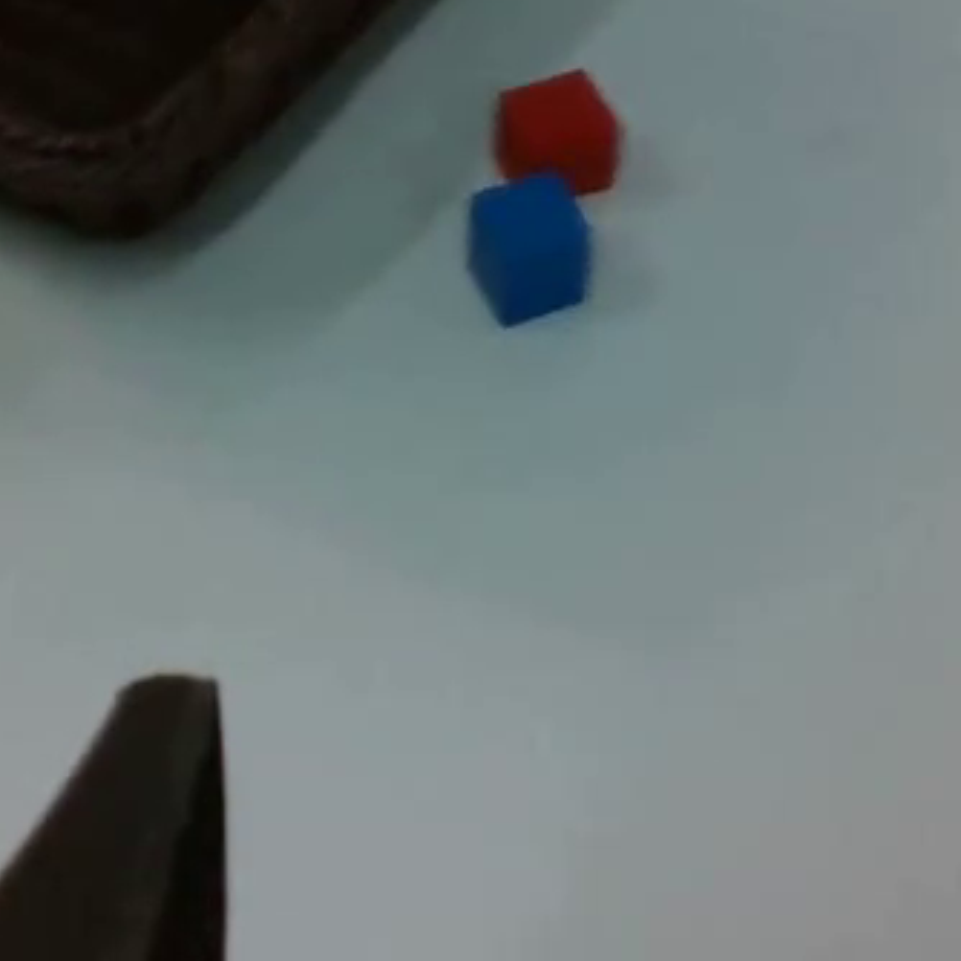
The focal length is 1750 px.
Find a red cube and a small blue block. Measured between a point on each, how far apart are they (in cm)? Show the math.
Red cube: at (559, 128), depth ≈ 53.4 cm
Small blue block: at (525, 234), depth ≈ 50.2 cm
Offset across the image ≈ 3.7 cm
Depth offset = 53.4 - 50.2 = 3.2 cm
Distance = √(offset across the image² + depth offset²) = √(3.7² + 3.2²) = 4.9 cm
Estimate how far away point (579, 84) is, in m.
0.543
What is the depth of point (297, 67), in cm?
55.7
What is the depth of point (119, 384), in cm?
50.9
